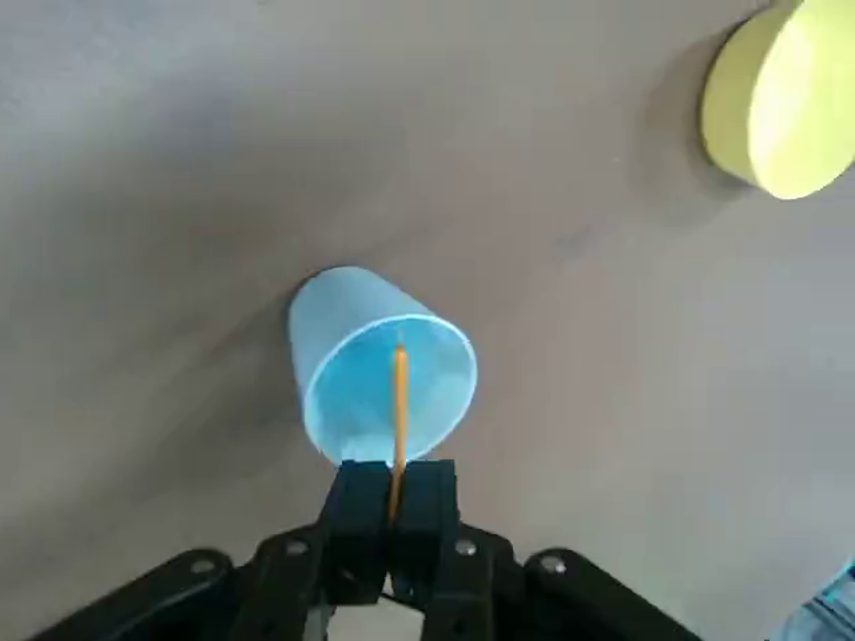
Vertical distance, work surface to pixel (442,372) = 65 millimeters
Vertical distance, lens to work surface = 258 millimeters
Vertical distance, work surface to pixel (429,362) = 54 millimeters
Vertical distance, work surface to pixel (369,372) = 26 millimeters
